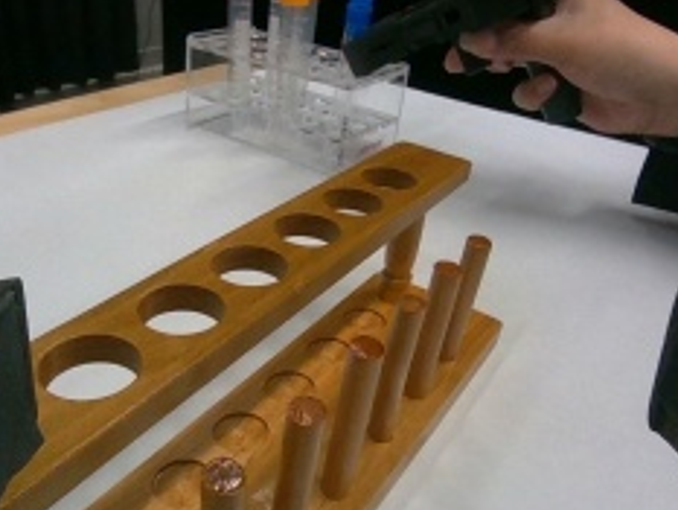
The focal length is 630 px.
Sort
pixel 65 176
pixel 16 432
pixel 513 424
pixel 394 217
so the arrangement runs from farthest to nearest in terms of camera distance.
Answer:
pixel 65 176, pixel 513 424, pixel 394 217, pixel 16 432

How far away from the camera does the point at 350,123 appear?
0.45 m

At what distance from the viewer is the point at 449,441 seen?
252mm

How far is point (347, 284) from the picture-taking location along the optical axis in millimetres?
345

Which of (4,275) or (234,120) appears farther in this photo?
(234,120)

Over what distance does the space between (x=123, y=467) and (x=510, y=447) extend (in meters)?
0.15

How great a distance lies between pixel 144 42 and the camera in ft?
9.43

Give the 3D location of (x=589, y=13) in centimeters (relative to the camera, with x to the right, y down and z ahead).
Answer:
(14.0, -13.6, 37.5)

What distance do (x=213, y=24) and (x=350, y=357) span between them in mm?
1469

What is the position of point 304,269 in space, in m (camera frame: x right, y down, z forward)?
(-0.011, 0.004, 0.186)

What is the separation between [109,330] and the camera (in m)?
0.15

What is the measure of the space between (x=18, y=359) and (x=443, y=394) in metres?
0.20

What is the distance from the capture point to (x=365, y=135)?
0.47 metres

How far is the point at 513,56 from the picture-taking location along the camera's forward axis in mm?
393

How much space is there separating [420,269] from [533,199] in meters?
0.15

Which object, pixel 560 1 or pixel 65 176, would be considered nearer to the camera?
pixel 560 1

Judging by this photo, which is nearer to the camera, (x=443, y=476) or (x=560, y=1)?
(x=443, y=476)

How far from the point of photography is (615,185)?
1.699 ft

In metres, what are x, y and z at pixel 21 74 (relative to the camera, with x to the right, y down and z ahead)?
(-1.221, -0.695, 2.354)

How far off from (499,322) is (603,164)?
31.0cm

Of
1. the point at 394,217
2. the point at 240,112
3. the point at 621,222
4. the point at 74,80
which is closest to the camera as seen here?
the point at 394,217

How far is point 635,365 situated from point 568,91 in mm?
181

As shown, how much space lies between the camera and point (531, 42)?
1.250ft
